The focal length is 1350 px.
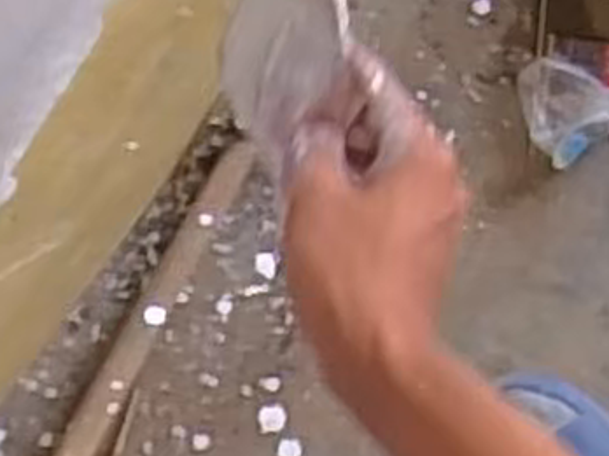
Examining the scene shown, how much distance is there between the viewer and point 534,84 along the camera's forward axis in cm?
118.6

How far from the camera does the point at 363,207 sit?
1.701 feet

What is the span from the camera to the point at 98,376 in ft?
4.104

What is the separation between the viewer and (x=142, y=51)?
84.7 cm

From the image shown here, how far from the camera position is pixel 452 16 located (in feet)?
3.927

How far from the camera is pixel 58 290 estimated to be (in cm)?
112.8

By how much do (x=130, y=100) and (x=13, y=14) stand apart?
0.301 metres

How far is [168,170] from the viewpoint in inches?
48.61

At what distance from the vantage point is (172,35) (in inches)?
34.03

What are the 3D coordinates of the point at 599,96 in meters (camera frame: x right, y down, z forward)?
(0.257, -0.115, 1.164)

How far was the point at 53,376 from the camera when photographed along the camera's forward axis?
4.178 ft

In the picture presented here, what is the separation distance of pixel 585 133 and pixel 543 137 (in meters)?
0.038

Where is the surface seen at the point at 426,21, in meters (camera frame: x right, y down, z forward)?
(0.107, -0.184, 1.203)

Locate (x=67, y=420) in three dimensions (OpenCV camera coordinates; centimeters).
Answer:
(-20.4, 17.0, 127.1)
